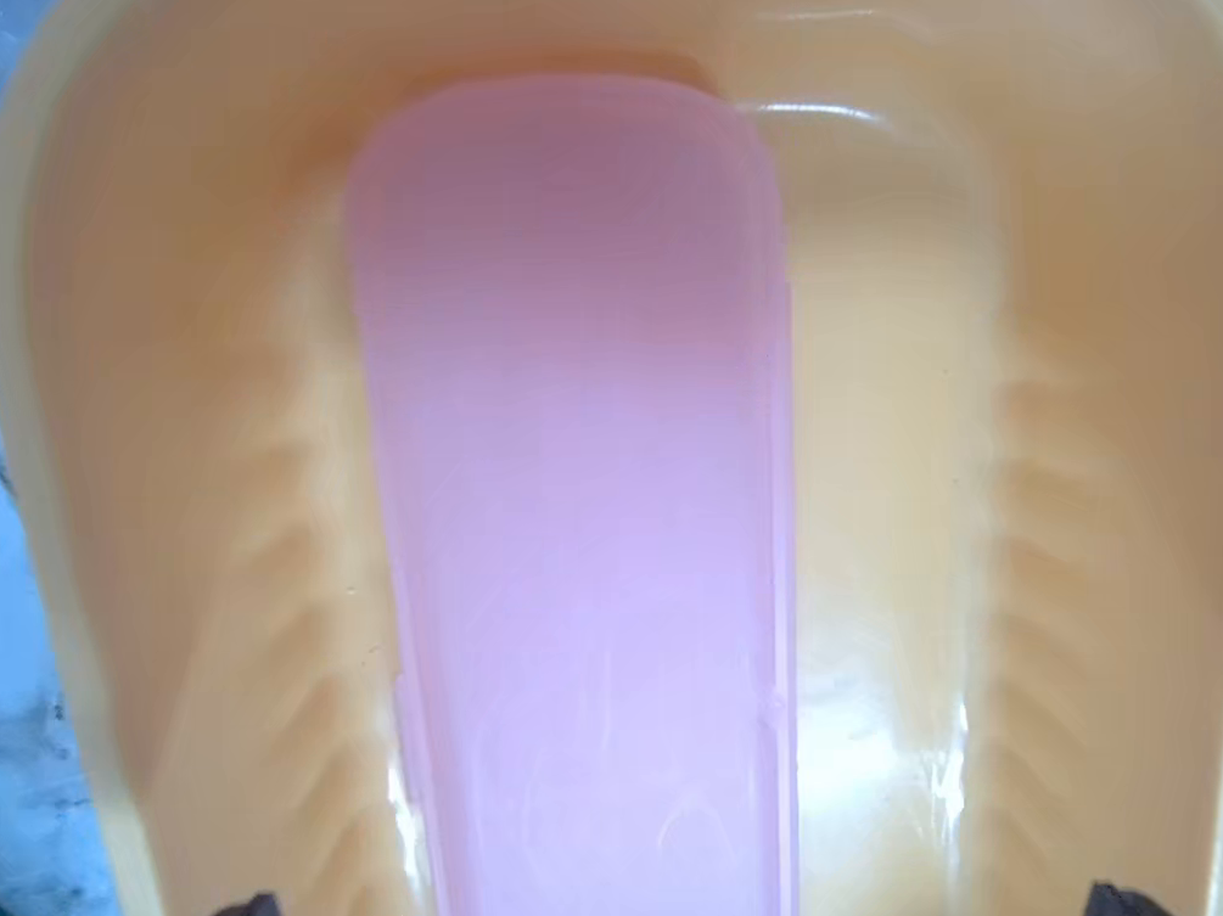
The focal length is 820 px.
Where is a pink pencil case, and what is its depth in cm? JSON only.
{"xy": [578, 541], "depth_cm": 14.8}
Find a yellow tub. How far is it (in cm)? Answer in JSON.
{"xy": [61, 353], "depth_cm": 9.9}
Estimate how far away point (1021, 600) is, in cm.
17.1
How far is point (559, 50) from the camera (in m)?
0.126
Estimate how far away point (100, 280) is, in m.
0.104
